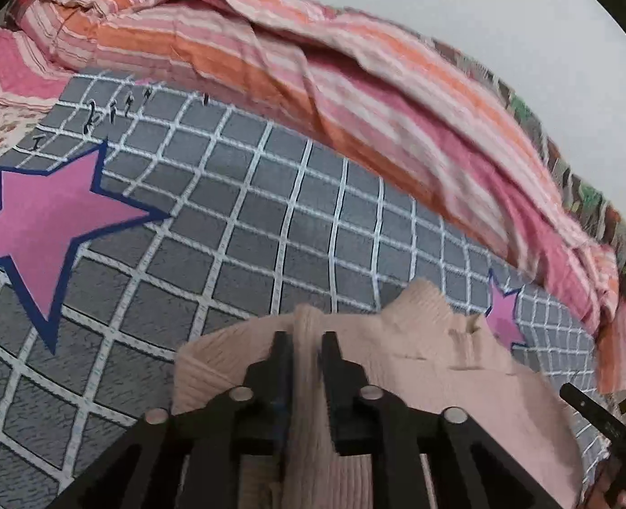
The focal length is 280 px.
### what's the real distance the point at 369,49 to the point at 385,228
approx. 197 mm

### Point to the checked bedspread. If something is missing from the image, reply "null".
227,245

